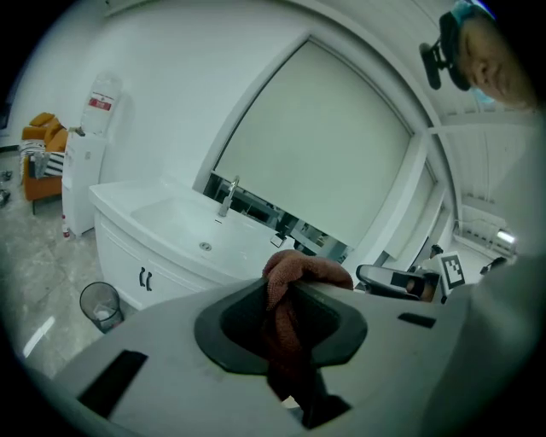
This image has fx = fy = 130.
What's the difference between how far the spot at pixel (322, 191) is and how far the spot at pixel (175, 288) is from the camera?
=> 0.595 metres
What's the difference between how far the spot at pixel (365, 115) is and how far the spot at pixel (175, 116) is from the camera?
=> 0.281 metres
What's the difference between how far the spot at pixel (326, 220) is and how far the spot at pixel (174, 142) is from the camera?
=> 0.459 metres
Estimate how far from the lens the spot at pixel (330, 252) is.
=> 1.554 metres
